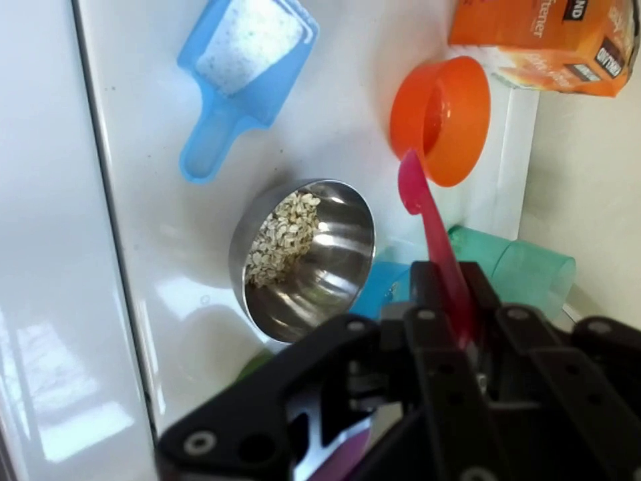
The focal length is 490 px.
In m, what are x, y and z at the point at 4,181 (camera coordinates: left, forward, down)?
(0.162, 0.264, -0.030)

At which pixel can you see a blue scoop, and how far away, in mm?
(216, 134), 291 mm

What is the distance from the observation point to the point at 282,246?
37.2 centimetres

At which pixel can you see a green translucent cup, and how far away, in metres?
[523, 270], 0.507 metres

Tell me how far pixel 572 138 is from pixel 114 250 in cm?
65.6

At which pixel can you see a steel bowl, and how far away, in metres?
(338, 267), 0.399 metres

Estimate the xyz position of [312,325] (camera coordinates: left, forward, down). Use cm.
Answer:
(0.5, 37.8, 6.5)

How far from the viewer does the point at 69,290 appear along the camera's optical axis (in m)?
0.303

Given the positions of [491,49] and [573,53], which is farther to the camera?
[491,49]

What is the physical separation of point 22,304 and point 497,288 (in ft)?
1.422

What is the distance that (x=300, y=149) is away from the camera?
0.389 meters

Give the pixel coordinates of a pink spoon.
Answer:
[433, 224]

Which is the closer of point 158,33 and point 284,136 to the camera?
point 158,33

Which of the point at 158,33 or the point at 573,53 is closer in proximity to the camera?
the point at 158,33

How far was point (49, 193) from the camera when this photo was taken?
28.0 cm

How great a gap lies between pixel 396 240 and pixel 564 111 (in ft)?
1.277

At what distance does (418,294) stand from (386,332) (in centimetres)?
2.2

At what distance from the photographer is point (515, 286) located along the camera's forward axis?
20.11 inches

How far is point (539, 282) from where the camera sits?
49.3 cm

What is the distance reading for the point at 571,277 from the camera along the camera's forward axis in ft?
1.746

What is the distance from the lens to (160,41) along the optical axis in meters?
0.297

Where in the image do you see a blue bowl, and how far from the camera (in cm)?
[378,286], 47.9 cm

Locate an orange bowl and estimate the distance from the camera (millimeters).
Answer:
(462,127), 497 millimeters
